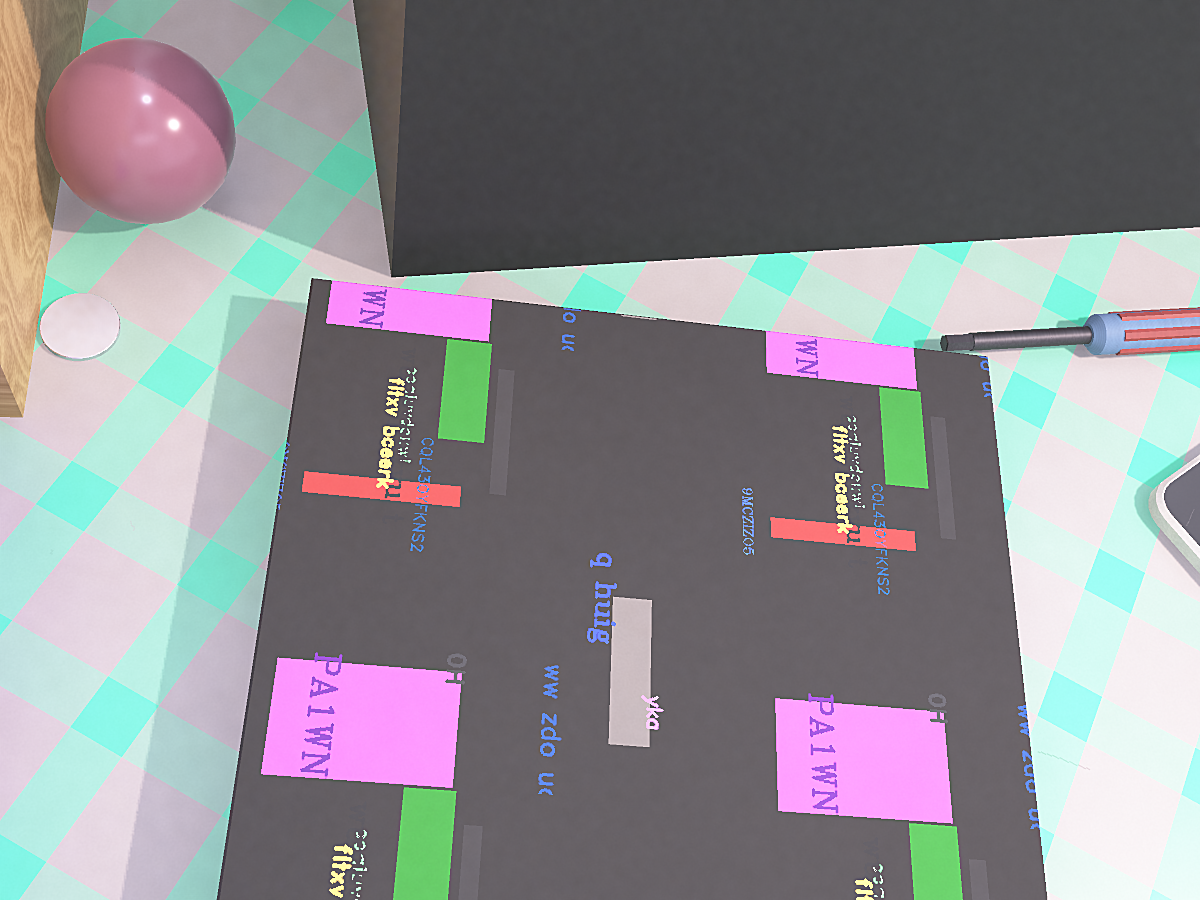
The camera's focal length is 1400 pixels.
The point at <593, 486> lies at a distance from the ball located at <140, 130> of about seventeen centimetres.
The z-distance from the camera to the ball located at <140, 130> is forty-one centimetres.
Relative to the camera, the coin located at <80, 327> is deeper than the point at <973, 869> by six centimetres.
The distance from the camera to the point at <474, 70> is thirty-eight centimetres.
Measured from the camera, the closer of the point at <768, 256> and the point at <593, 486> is the point at <593, 486>.
